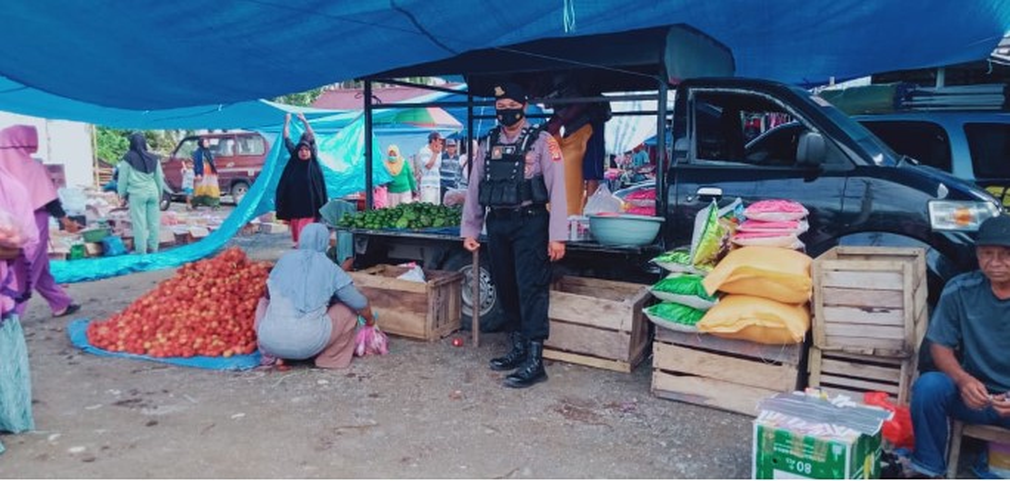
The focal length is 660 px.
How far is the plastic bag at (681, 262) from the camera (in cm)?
452.3
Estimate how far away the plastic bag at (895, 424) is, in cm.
346.5
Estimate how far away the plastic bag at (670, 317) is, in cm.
431.6
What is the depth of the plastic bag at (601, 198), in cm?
554.3
